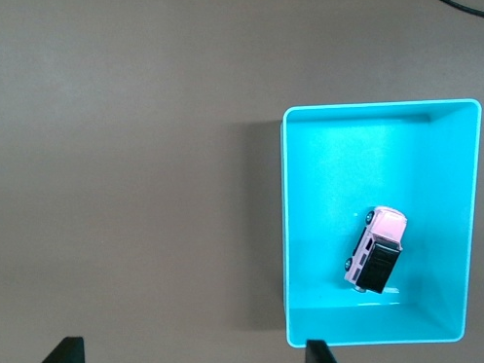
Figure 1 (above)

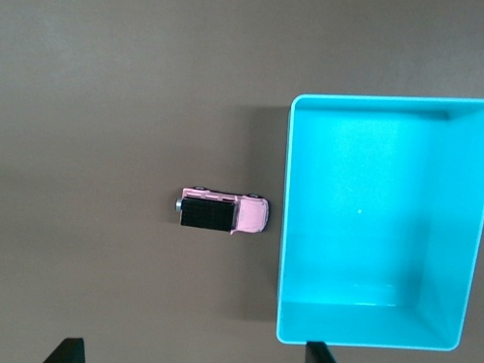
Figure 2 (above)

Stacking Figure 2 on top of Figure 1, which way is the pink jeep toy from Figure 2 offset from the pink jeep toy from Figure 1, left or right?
Left

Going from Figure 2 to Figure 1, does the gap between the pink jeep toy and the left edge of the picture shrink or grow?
Grow

